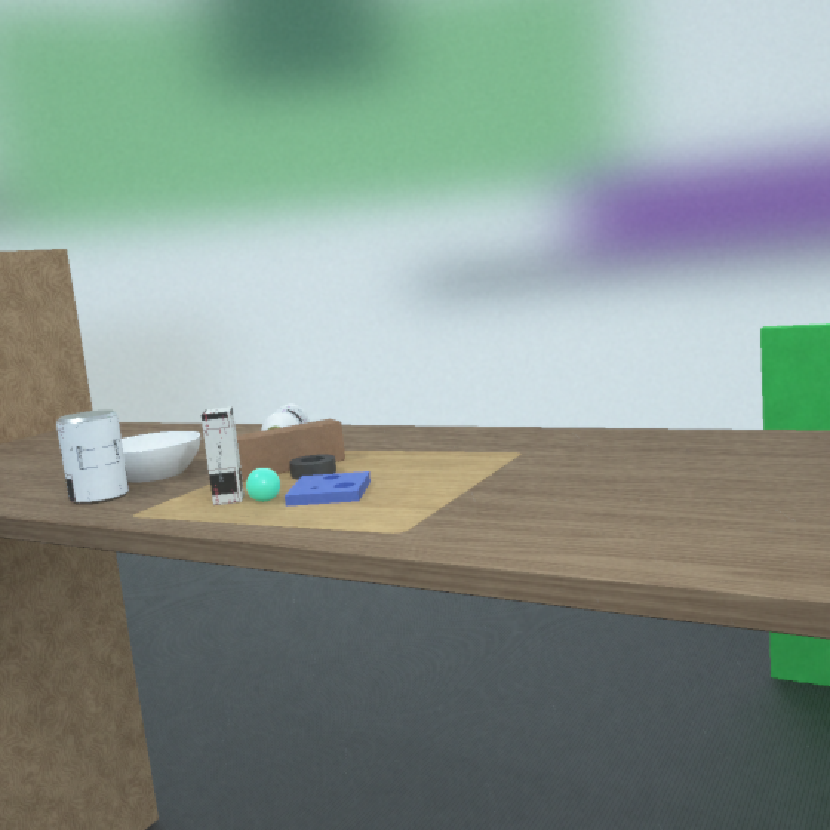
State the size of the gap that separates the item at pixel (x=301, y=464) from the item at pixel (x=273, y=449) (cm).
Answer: 1.0 centimetres
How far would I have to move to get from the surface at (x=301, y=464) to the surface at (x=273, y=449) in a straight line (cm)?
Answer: 6.1 centimetres
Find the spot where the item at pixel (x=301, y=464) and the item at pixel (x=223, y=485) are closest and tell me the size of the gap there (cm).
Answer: 8.1 centimetres
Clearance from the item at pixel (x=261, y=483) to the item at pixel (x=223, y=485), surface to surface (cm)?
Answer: 0.9 centimetres
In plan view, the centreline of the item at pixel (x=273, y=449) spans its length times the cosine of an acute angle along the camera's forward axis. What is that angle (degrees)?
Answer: 63°
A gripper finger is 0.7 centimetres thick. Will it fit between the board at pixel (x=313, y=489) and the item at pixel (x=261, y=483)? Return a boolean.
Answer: true
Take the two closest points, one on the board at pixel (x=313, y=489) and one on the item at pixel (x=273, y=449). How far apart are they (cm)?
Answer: 9.5 centimetres
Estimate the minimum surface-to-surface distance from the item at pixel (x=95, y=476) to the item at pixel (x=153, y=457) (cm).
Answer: 1.0 centimetres
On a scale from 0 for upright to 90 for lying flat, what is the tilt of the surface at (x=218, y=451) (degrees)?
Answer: 0°
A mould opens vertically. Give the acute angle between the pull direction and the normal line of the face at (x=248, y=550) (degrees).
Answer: 88°
